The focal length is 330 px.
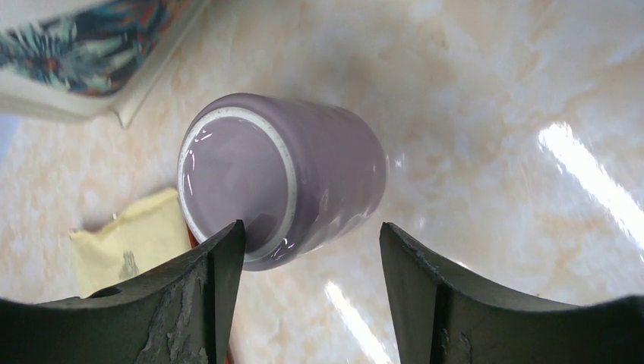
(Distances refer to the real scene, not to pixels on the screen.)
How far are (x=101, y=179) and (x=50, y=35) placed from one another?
9.03 inches

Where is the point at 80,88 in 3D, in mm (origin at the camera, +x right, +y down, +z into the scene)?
(-162, -64, 218)

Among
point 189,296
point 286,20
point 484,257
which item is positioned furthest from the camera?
point 286,20

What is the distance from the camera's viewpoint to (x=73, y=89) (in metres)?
0.218

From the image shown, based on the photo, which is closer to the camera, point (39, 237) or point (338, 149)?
point (338, 149)

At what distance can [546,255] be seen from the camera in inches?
6.58

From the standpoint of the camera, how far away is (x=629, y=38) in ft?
0.475

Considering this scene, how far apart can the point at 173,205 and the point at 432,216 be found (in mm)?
205

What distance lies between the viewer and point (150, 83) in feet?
0.963

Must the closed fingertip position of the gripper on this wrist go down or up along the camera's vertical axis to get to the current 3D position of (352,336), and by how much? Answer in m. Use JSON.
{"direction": "down", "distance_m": 0.084}

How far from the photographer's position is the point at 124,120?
1.034ft

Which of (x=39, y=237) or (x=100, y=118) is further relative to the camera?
(x=39, y=237)

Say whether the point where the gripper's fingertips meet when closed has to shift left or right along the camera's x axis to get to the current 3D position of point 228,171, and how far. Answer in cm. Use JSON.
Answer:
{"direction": "left", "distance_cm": 3.9}

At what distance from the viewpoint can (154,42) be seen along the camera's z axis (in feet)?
0.708

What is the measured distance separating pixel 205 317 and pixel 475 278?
0.076 metres

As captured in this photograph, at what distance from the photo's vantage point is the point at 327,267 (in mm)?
229

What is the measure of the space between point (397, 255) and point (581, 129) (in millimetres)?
116

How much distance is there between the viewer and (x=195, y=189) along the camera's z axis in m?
0.159

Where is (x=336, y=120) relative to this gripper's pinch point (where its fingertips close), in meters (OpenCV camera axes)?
(0.011, -0.055, 0.026)

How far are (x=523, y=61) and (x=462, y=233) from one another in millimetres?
95

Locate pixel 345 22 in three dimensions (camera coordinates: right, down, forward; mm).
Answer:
(14, -102, 205)

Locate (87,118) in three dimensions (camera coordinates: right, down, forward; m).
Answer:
(-0.205, -0.057, 0.283)

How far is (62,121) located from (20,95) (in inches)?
1.93

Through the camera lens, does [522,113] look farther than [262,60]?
No

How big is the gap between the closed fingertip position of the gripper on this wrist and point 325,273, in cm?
9.1

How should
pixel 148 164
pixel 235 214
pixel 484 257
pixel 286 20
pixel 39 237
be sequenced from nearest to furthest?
pixel 235 214, pixel 484 257, pixel 286 20, pixel 148 164, pixel 39 237

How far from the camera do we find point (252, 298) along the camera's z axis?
264mm
